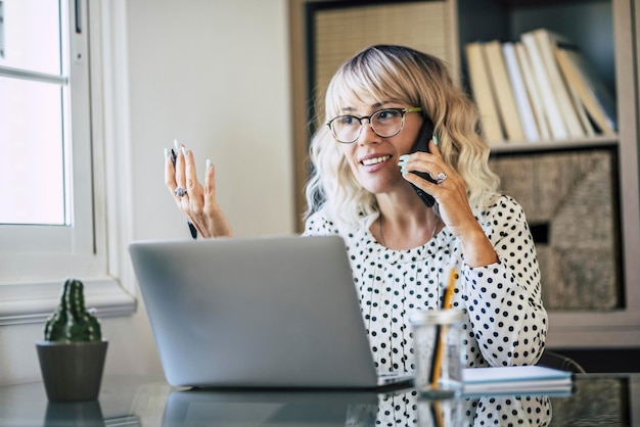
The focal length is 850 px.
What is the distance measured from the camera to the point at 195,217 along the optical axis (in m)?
1.69

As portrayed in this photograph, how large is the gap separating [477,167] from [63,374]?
1004 mm

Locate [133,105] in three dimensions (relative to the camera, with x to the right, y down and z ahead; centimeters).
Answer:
(-42, -24, 191)

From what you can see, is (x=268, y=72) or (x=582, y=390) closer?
(x=582, y=390)

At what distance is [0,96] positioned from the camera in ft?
5.55

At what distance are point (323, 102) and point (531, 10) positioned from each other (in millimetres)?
883

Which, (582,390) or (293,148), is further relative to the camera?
(293,148)

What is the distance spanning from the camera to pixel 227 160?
2.20 metres

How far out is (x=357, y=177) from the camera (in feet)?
6.07

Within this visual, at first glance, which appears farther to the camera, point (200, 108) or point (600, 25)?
point (600, 25)

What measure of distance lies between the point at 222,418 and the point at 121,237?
0.90m

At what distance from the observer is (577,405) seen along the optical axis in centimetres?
108

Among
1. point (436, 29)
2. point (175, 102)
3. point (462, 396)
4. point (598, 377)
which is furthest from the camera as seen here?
point (436, 29)

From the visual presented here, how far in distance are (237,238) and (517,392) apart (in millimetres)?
434

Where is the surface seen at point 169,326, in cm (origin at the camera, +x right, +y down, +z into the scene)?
(-22, 17, 127)

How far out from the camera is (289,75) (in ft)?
8.20

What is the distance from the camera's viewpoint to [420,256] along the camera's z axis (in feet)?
5.89

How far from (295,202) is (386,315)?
0.81m

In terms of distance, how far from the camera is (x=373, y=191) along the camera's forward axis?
1825mm

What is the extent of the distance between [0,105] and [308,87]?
3.47ft

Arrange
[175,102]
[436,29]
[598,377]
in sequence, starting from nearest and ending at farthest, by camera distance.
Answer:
1. [598,377]
2. [175,102]
3. [436,29]

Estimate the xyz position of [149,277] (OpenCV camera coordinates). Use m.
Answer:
(-0.25, 0.09, 1.24)

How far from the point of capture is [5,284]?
5.24 feet
